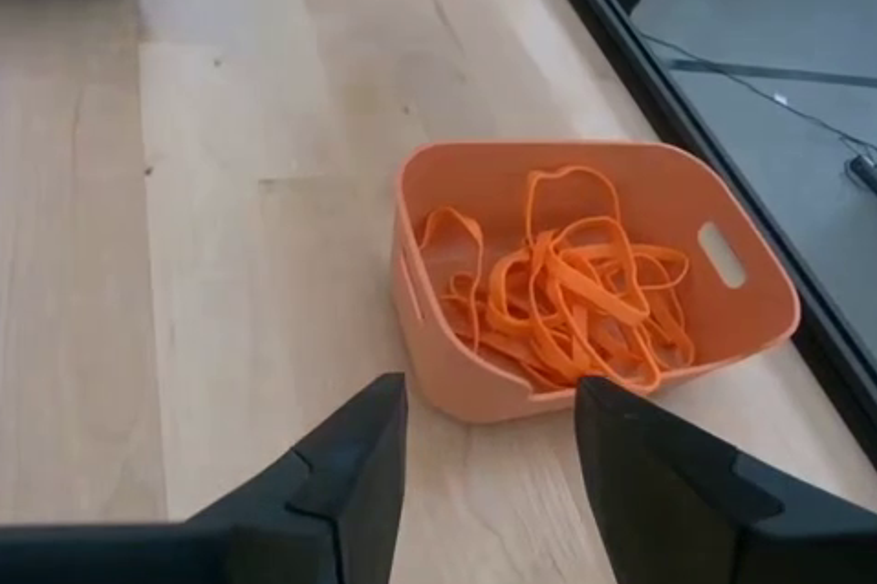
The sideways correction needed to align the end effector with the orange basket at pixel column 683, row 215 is 4.1 inches to the right.
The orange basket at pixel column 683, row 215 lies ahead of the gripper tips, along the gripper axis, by 7.0 inches.
